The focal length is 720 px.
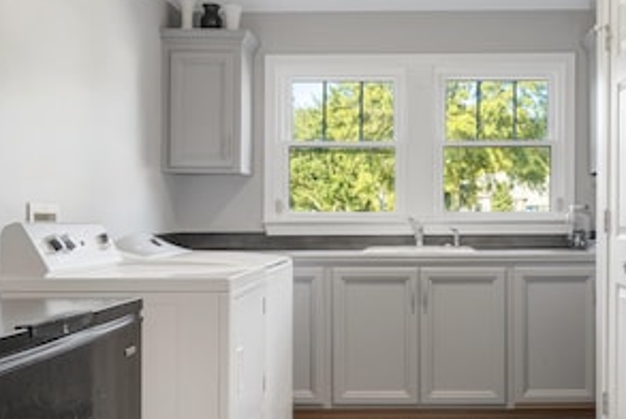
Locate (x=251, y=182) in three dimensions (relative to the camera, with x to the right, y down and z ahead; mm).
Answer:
(-359, -162, 4545)

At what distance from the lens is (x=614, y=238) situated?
8.85ft

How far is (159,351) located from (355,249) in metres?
2.26

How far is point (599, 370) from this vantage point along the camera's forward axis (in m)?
2.96

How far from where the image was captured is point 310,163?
4526 millimetres

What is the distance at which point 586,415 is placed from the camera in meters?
3.71

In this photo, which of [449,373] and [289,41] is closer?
[449,373]

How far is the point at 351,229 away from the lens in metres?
4.44

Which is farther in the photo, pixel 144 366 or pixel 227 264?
pixel 227 264

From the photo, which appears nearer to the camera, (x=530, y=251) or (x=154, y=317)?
(x=154, y=317)

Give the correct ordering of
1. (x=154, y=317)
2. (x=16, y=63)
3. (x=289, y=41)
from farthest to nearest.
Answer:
(x=289, y=41)
(x=16, y=63)
(x=154, y=317)

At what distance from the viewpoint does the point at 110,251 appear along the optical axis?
9.97 ft

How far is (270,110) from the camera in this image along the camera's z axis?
14.8 ft

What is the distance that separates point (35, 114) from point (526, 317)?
2.51m

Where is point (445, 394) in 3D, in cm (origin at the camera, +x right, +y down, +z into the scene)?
(72, 100, 379)

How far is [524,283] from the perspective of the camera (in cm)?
375

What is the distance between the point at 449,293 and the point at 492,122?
118 centimetres

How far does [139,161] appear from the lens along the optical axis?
12.9 ft

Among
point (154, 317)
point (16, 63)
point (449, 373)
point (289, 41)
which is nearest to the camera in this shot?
point (154, 317)

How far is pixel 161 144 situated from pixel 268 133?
0.64 meters

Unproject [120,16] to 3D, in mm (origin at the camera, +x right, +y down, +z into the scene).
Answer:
(-898, -927, 3673)

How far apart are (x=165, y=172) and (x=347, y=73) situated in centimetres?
122

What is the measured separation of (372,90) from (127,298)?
257 cm
